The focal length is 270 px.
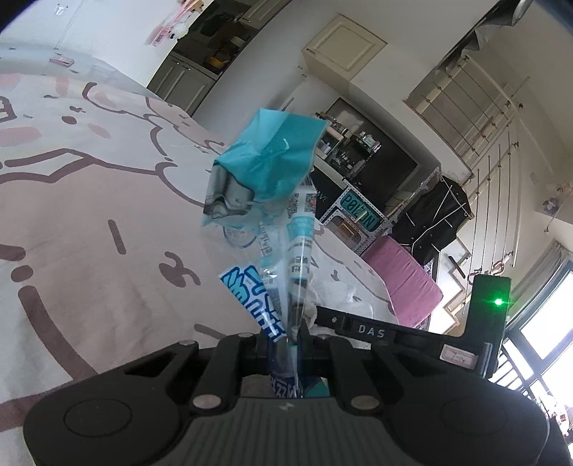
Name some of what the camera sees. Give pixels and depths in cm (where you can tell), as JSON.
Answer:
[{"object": "crumpled white tissue", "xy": [344, 294], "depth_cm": 40.3}, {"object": "window", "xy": [548, 341]}]

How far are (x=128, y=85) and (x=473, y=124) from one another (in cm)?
234.8

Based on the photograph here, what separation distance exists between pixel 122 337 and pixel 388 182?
2.575 meters

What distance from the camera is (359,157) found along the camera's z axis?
2.102 m

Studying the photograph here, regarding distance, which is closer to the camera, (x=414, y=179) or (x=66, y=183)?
(x=66, y=183)

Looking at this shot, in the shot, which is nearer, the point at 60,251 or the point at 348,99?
the point at 60,251

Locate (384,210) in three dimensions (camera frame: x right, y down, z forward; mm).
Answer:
(812, -416, 2112)

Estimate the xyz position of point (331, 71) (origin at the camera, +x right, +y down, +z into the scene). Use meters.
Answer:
(0.368, -1.542, 1.778)

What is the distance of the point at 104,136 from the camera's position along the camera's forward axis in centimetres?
26.4

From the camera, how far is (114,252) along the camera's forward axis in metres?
0.165

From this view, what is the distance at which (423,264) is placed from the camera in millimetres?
1977

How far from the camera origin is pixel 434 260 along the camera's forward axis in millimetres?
1984

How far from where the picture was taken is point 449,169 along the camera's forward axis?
5.702ft

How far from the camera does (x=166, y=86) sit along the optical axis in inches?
81.98

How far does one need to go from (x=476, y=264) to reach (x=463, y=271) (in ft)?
0.490

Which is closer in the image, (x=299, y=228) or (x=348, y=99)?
(x=299, y=228)

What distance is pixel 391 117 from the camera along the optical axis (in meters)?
1.771

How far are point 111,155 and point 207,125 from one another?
2216 mm
